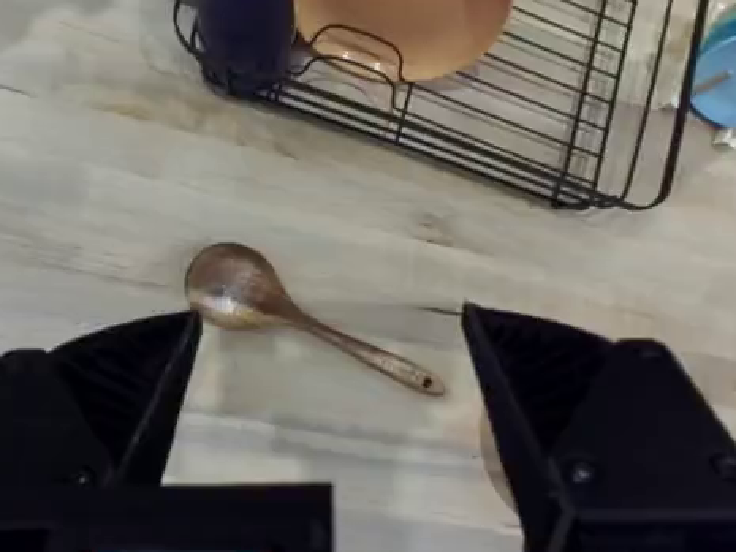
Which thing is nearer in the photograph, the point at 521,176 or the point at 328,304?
the point at 328,304

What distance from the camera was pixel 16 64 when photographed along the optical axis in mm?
447

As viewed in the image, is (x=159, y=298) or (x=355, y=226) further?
(x=355, y=226)

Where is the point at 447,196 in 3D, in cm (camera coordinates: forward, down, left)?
(53.2, -7.2, -7.1)

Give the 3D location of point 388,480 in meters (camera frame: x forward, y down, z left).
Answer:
(0.497, 0.174, -0.017)

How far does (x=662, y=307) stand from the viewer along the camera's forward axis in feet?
1.900

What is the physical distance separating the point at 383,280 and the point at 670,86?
1.151 ft

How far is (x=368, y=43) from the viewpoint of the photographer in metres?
0.495

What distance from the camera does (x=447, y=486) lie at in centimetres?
51.0

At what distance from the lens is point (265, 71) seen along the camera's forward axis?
17.46 inches

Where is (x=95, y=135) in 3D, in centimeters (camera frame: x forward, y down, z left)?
(45.9, -11.6, 22.3)

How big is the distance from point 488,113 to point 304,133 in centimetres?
17.6

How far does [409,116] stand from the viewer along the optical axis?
530 mm

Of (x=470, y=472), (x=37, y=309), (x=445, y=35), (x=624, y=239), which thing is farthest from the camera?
(x=624, y=239)

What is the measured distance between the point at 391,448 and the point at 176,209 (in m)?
0.273

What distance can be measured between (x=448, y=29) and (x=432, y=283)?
0.214m

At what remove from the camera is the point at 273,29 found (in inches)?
15.47

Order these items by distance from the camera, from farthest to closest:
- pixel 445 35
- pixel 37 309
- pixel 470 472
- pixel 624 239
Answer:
pixel 624 239
pixel 470 472
pixel 445 35
pixel 37 309

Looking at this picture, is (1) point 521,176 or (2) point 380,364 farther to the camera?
(1) point 521,176

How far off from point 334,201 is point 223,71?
14.1 centimetres

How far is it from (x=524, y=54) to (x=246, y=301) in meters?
0.356

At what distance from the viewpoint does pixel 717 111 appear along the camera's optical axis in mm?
586

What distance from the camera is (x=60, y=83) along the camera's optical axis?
0.455m
